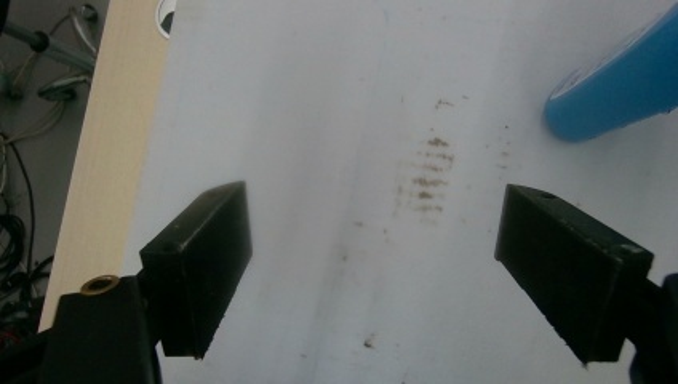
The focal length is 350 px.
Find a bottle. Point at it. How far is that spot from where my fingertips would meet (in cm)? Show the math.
Where the fingertips would meet: pixel (368, 215), depth ≈ 11.4 cm
Bottle: pixel (616, 87), depth ≈ 18.9 cm
Ahead = object depth − fingertip depth = 18.9 − 11.4 = 7.5 cm
Right of the fingertips ≈ 14.3 cm
Down from the fingertips ≈ -6.5 cm
Straight-line distance = √(ahead² + right² + down²) = √(7.5² + 14.3² + (-6.5)²) = 17.4 cm
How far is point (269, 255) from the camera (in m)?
0.308
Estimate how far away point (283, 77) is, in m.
0.311
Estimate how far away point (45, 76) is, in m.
1.150
